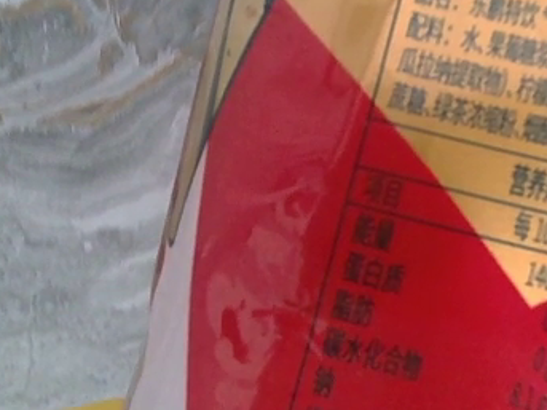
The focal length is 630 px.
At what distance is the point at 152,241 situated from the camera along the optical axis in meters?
0.18

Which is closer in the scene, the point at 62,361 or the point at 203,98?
the point at 203,98

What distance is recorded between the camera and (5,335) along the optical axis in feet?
0.58

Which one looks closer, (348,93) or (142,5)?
(348,93)

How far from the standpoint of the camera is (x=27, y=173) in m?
0.18

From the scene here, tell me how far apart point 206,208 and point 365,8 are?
0.083 ft

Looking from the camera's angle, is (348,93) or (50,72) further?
(50,72)

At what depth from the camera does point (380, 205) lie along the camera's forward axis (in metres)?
0.06

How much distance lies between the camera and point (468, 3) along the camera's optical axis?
0.192 feet

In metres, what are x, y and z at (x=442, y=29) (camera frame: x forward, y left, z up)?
(0.059, -0.016, 0.017)

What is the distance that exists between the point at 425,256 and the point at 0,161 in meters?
0.16

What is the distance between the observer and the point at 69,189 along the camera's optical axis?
0.602ft

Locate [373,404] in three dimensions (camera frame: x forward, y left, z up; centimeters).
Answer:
(5.6, -0.9, -1.8)

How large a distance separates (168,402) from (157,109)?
0.445 feet

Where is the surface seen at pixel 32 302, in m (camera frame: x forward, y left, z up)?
(0.178, 0.065, -0.026)

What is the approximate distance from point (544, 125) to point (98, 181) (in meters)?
0.15

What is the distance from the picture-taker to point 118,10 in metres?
0.19

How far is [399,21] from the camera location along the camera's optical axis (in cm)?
6.0

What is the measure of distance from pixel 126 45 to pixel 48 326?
83mm

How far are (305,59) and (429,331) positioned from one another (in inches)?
1.13

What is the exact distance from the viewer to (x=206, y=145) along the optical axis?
6.5cm
